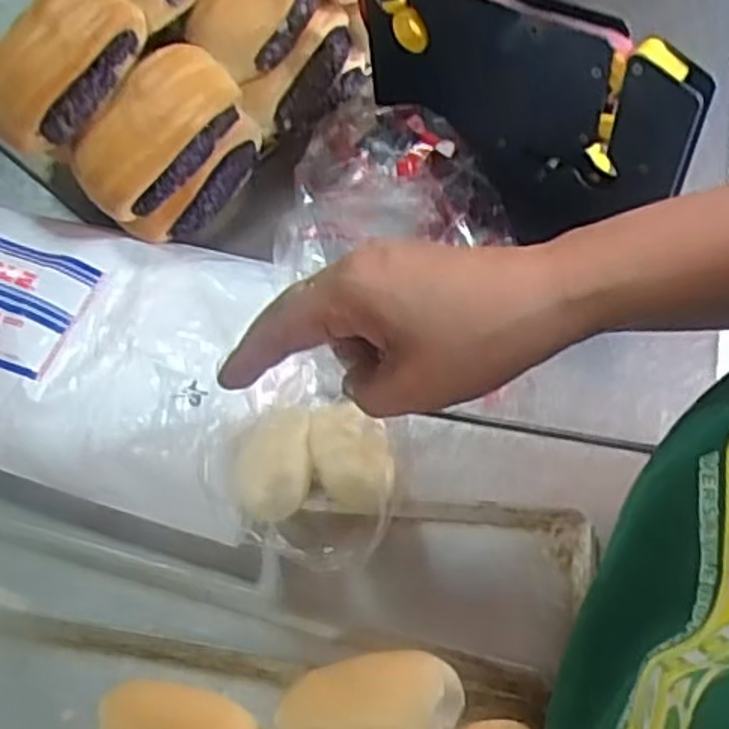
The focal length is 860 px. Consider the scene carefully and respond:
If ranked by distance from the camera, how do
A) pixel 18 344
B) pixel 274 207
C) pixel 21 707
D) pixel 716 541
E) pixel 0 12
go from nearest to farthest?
1. pixel 716 541
2. pixel 21 707
3. pixel 18 344
4. pixel 274 207
5. pixel 0 12

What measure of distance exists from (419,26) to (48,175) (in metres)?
0.27

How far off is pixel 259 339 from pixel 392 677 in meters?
0.16

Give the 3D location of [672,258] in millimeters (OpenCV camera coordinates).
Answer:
(107, -37, 297)

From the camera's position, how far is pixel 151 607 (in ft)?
1.44

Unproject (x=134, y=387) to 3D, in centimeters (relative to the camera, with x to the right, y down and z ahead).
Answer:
(-12.5, 1.3, 47.2)

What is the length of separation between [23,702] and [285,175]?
37.2cm

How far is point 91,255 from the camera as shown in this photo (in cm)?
51.6

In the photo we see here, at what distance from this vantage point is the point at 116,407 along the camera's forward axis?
46.6 centimetres

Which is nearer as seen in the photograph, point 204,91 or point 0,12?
point 204,91

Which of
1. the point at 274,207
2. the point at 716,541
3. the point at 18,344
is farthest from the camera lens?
the point at 274,207

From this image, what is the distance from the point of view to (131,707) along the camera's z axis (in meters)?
0.39

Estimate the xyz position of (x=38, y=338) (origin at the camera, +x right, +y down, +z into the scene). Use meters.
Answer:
(-0.180, -0.014, 0.483)

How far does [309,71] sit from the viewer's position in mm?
567

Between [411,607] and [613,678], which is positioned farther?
[411,607]

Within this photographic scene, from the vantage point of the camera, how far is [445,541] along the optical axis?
0.45 m

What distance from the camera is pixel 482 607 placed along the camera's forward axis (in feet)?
1.42

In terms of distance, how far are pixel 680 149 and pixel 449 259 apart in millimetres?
198

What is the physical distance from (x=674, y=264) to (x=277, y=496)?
0.21 m

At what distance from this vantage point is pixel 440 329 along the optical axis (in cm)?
30.5

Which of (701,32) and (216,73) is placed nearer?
(216,73)

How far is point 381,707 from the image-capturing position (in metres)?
0.37

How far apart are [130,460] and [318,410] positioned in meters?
0.10
